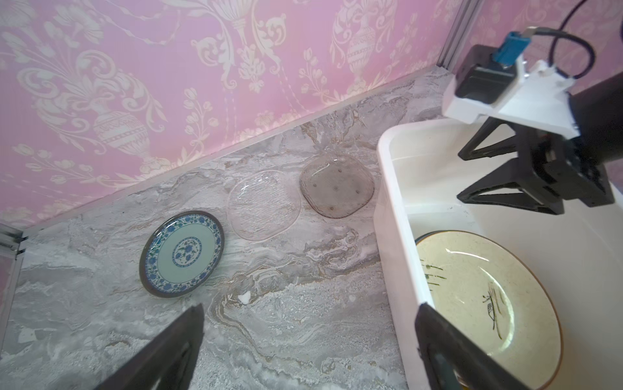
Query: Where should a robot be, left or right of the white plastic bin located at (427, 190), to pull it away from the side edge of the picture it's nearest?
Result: Left
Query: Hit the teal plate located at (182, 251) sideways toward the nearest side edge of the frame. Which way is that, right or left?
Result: Left
